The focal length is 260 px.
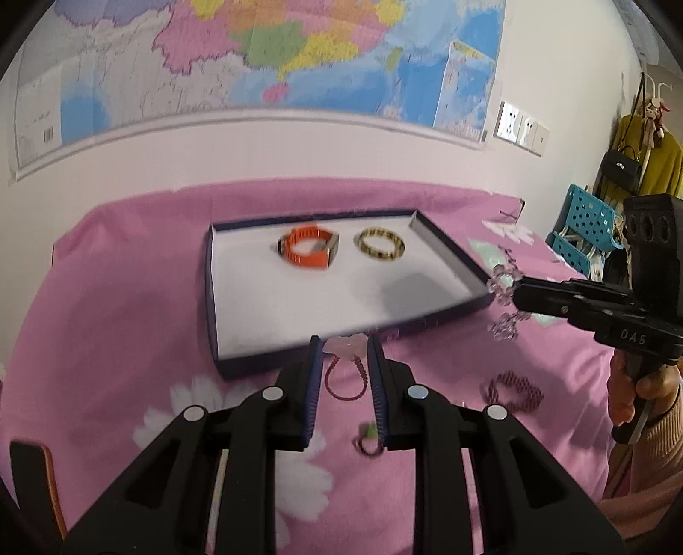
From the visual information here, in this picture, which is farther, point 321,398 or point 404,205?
point 404,205

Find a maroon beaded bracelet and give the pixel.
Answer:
[515, 391]

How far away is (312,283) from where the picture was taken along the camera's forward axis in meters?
0.27

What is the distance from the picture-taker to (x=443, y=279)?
31.3cm

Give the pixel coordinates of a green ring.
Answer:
(368, 440)

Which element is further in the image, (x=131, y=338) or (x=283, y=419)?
(x=131, y=338)

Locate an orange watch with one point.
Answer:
(308,247)

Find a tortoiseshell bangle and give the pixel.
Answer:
[381, 244]

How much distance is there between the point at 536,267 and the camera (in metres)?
0.38

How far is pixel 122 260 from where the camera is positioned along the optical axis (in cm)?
25.0

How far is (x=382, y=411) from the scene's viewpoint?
7.6 centimetres

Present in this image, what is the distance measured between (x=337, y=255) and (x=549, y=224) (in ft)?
3.11

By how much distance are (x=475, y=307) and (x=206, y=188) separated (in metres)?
0.39

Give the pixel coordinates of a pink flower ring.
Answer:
[344,345]

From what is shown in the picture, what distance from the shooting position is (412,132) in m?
0.40

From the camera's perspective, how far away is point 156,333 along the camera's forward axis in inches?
7.50

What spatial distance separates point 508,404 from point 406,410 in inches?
7.35

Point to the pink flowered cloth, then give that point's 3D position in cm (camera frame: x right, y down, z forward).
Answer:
[128, 325], at (-20.4, 4.6, 18.7)

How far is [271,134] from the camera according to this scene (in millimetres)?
330

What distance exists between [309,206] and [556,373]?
16.28 inches

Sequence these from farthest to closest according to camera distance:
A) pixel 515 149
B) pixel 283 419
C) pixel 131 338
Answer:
pixel 515 149 → pixel 131 338 → pixel 283 419

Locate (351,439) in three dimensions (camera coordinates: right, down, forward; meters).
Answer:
(0.007, 0.113, 0.158)

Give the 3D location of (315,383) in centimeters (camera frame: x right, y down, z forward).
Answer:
(-1.0, 4.0, 9.4)
